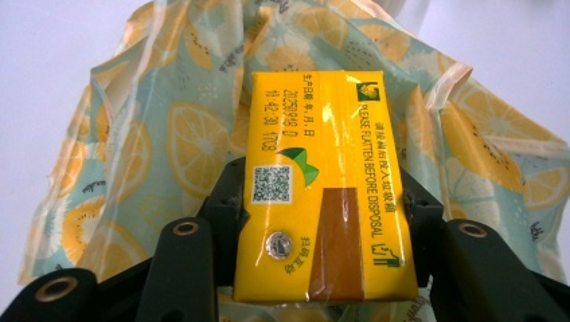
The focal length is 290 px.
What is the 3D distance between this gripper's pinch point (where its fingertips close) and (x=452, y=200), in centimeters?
5.9

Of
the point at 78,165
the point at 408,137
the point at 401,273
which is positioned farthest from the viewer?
the point at 78,165

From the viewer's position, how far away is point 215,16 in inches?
6.57

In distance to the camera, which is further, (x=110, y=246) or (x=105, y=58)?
(x=105, y=58)

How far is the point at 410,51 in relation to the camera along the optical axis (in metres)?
0.15

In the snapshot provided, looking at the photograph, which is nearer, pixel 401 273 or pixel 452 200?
pixel 401 273

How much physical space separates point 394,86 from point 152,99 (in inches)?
4.22

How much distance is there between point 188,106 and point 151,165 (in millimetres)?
41

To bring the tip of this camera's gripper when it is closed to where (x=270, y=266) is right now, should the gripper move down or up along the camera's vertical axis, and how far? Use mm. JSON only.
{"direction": "down", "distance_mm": 19}

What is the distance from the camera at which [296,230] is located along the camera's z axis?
0.07 meters

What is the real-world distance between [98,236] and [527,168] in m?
0.19

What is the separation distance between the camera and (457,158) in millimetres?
119

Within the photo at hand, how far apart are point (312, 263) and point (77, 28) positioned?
0.28m

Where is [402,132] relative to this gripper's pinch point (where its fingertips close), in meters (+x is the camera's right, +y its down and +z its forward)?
(0.043, -0.020, 0.020)

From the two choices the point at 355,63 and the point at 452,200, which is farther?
the point at 355,63

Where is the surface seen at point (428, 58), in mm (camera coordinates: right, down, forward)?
(70, -50, 141)

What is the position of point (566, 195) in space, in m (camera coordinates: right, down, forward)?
(0.133, 0.016, 0.136)

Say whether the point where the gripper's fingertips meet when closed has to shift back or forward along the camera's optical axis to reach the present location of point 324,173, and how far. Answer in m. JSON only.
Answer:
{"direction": "back", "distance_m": 0.032}

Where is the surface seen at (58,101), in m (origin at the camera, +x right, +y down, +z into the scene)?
(-0.167, -0.044, 0.215)

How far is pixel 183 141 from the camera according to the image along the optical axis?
12.9 cm

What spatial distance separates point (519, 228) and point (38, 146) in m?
0.28

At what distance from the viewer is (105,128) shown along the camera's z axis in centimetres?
18.9

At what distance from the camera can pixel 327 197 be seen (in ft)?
0.25

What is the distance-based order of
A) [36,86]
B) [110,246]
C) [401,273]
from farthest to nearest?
[36,86]
[110,246]
[401,273]

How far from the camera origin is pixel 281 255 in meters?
0.07

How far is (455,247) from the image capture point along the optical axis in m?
0.06
